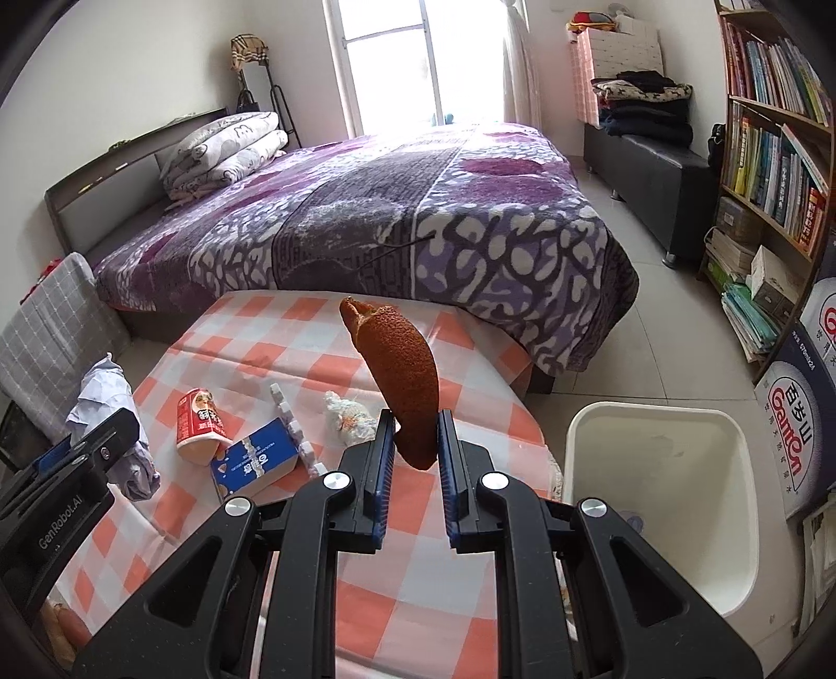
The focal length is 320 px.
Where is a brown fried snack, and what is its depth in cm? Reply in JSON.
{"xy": [396, 352], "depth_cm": 11.8}
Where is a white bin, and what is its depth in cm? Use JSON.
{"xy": [672, 468], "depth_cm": 29.1}
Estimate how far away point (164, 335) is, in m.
0.888
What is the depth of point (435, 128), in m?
1.382
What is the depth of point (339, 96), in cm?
193.8
